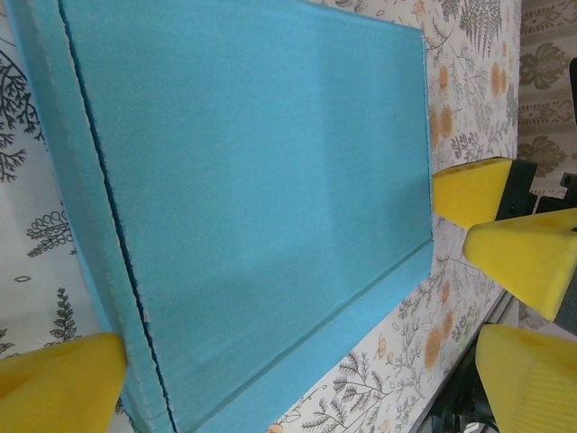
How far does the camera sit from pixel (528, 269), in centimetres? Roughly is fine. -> 13 cm
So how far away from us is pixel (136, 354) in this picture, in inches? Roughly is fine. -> 4 in
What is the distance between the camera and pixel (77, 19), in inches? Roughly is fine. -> 3 in
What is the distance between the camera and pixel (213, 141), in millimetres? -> 103 mm
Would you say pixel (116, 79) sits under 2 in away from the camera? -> no
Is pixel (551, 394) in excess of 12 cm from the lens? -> no
